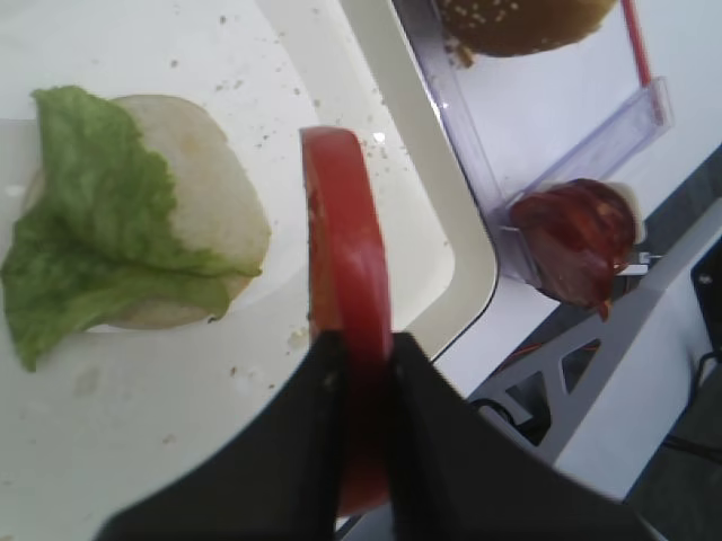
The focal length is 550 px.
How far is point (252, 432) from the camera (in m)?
0.079
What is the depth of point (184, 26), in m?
0.216
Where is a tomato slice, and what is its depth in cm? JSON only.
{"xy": [350, 276], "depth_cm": 10.9}
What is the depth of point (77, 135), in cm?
17.9
